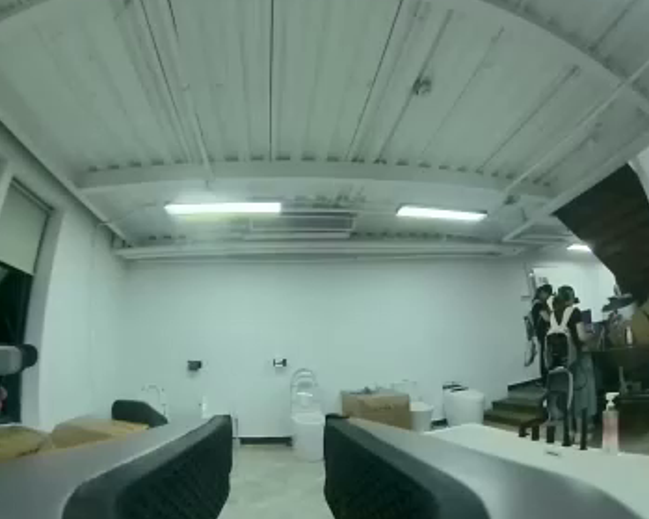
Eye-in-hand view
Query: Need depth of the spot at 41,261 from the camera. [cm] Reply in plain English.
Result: The spot at 41,261 has a depth from the camera of 189.5 cm.
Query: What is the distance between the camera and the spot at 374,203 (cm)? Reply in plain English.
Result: From the viewpoint of this photo, the spot at 374,203 is 345.9 cm away.
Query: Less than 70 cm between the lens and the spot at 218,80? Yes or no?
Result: no
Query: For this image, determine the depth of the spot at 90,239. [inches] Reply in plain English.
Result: The camera is separated from the spot at 90,239 by 102.1 in.
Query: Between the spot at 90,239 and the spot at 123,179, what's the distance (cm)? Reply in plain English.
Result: The vector from the spot at 90,239 to the spot at 123,179 has a length of 105.9 cm.
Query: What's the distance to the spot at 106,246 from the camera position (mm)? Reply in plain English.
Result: The camera sees the spot at 106,246 at a depth of 2970 mm.
